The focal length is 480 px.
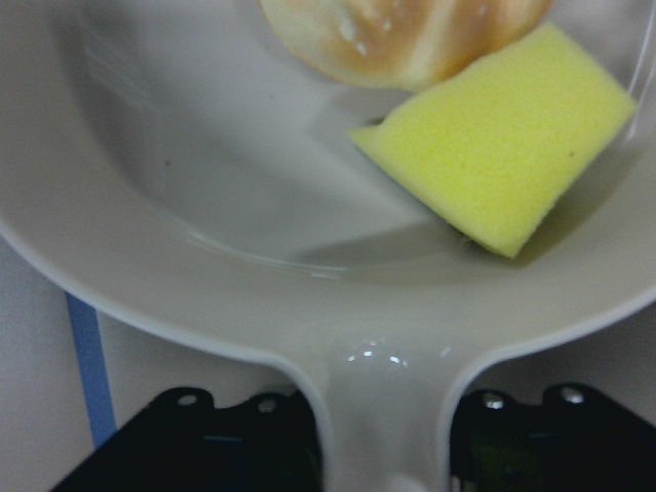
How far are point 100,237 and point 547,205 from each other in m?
0.130

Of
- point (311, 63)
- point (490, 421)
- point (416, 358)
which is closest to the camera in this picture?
point (490, 421)

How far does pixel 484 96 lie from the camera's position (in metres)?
0.140

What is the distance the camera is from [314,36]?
5.95 inches

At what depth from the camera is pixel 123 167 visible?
15.9 centimetres

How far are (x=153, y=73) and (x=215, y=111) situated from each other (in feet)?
0.077

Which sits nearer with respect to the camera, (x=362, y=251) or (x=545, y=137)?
(x=545, y=137)

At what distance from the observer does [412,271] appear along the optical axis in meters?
0.170

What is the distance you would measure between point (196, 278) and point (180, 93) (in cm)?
6.2

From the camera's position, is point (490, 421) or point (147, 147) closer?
point (490, 421)

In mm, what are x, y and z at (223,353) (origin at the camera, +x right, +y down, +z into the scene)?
(-35, 34, 150)

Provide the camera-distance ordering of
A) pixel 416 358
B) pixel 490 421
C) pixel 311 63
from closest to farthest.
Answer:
pixel 490 421 → pixel 416 358 → pixel 311 63

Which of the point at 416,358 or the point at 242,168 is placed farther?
the point at 242,168

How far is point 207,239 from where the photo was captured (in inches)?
6.55

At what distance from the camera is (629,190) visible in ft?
0.499

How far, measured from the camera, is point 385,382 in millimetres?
128

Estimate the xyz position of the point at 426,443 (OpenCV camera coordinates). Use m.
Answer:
(0.022, 0.048, 0.116)

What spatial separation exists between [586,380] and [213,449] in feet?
0.510

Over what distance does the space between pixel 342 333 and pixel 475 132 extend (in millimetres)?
70

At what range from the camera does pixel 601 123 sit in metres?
0.135

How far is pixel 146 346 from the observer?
178 millimetres

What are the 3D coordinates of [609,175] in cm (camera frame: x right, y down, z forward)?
(9.0, -2.3, 15.8)

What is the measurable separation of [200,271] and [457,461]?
9.5 centimetres
